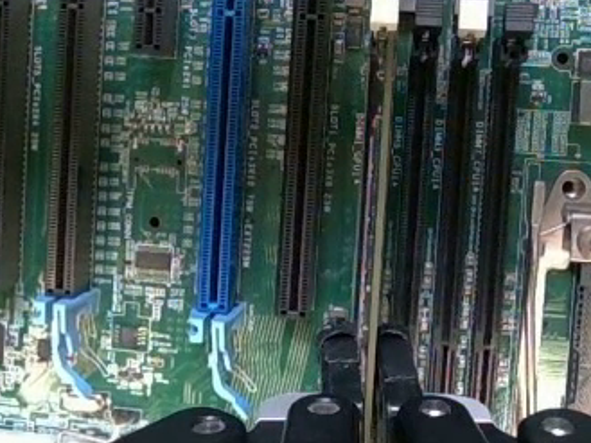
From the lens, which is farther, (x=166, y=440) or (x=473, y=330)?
(x=473, y=330)

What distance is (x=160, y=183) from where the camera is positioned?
19.0 cm

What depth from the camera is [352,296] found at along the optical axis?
186 mm

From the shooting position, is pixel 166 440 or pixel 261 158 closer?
pixel 166 440

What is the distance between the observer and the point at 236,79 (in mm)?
177

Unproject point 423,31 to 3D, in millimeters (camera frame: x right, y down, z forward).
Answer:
(30, -44, 161)

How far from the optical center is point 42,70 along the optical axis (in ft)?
0.620

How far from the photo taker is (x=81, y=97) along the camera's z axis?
0.185 meters

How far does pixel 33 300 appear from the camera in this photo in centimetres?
18.2

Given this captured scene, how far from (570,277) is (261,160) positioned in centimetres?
8.4

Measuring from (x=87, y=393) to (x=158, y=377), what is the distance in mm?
19

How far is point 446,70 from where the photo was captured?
174mm

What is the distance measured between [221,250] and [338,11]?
0.068 metres

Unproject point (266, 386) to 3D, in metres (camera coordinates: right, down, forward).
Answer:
(-0.008, 0.044, 0.193)

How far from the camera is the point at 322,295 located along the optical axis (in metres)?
0.188

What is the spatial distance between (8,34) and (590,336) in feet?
0.551

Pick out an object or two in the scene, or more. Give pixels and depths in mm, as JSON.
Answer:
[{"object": "ram", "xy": [374, 180], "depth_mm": 180}]
